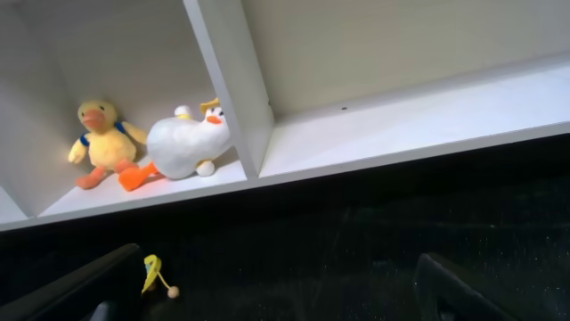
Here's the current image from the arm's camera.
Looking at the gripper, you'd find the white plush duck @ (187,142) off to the left in this shot.
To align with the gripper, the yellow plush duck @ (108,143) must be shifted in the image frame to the right.
